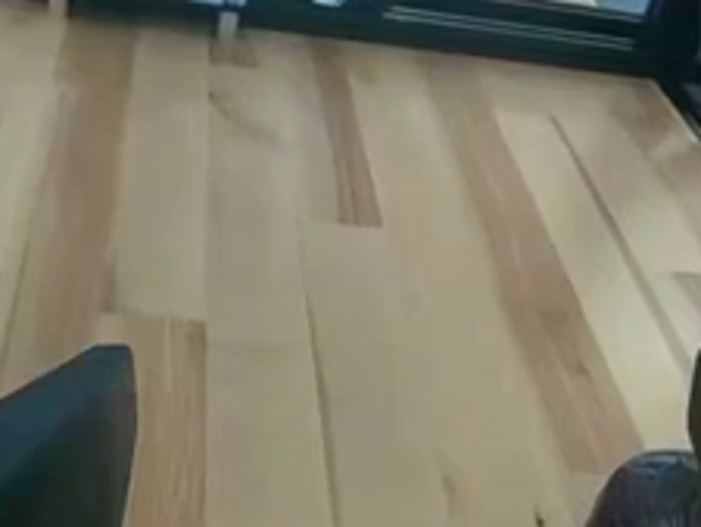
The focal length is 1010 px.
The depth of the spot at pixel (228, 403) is 0.390 m.
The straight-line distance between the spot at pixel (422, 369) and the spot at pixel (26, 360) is 0.159 m.
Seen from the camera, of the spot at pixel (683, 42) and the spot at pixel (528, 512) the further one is the spot at pixel (683, 42).
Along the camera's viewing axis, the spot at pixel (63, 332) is 0.403 m out.
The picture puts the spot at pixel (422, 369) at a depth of 0.426 m.
